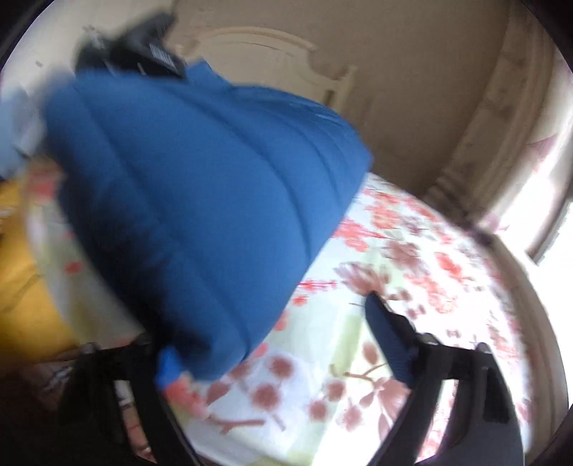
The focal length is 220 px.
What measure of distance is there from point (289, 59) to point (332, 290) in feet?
4.385

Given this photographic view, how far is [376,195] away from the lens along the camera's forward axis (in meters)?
0.431

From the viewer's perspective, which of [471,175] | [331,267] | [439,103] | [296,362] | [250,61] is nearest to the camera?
[296,362]

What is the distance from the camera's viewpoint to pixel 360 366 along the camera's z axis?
0.518 ft

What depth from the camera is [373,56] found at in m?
0.823

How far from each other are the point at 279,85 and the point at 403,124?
2.432 ft

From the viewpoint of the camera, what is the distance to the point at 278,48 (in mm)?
969

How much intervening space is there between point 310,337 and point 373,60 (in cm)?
130.8

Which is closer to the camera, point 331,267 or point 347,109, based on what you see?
point 331,267

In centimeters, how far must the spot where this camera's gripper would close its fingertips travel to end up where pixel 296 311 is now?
6.8

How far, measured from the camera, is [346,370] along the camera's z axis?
153 mm

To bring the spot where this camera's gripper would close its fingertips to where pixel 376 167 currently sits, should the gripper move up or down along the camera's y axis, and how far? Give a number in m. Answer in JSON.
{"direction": "up", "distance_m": 0.419}

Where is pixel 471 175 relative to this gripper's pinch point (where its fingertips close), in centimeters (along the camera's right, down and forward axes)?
(76.6, -28.7, 52.1)

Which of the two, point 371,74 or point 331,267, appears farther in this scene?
point 371,74

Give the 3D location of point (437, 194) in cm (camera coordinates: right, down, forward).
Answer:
(66.8, -18.4, 79.7)

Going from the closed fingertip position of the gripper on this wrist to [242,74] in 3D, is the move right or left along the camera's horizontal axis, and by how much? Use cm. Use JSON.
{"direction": "left", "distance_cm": 28.8}

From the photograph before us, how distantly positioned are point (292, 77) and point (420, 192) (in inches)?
39.07

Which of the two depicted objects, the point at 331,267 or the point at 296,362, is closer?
the point at 296,362

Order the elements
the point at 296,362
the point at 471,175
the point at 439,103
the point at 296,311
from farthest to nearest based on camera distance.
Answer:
1. the point at 439,103
2. the point at 471,175
3. the point at 296,311
4. the point at 296,362

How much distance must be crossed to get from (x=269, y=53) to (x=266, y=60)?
0.052 metres

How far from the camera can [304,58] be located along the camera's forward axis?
959 mm

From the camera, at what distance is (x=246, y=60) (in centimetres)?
107.3

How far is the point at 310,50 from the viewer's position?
93.5cm

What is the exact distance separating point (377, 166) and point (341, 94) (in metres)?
0.446

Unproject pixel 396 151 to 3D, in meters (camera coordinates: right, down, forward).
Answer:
(0.599, -0.460, 1.034)

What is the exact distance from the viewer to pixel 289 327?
175 millimetres

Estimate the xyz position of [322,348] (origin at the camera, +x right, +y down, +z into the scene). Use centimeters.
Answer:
(3.1, 9.4, 16.6)
